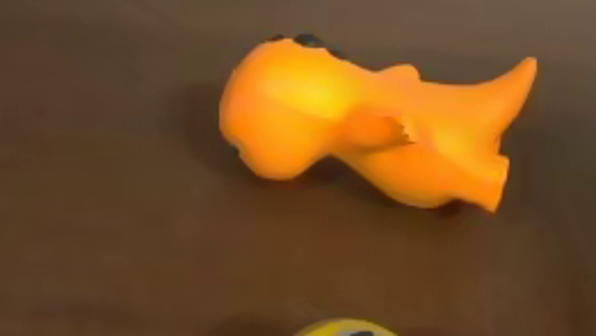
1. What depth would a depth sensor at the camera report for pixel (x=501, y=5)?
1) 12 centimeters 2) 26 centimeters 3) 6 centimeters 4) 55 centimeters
4
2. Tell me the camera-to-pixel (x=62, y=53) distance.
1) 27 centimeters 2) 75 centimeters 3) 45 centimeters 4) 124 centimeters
3
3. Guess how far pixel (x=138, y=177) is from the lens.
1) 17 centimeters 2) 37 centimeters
2
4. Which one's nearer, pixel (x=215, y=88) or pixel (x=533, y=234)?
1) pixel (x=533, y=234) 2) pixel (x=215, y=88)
1
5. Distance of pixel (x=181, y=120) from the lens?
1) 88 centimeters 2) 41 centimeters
2
